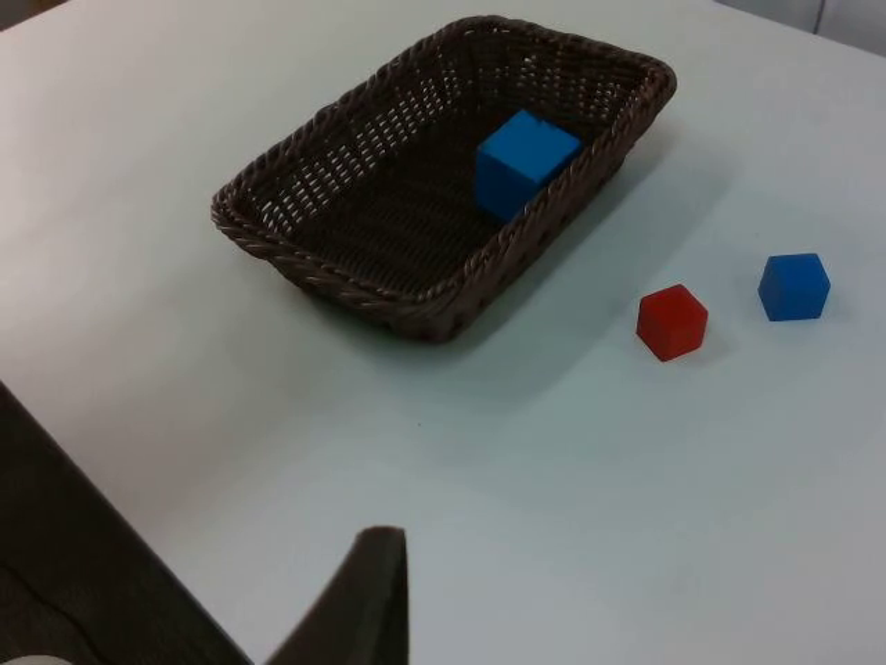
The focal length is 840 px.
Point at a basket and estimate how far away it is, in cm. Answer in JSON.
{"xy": [348, 284], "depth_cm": 47.1}
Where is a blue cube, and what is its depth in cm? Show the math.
Pixel: (525, 162)
Edges: (476, 204), (552, 125)
Size in the image = √((552 − 476)² + (204 − 125)²) = 110 px
Physical size ≈ 7.2 cm
Depth = focal length × physical size / size in the image = 840 × 7.2 / 110 = 55.0 cm
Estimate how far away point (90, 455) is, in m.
0.487
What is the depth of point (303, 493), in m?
0.458
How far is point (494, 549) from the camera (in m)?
0.428
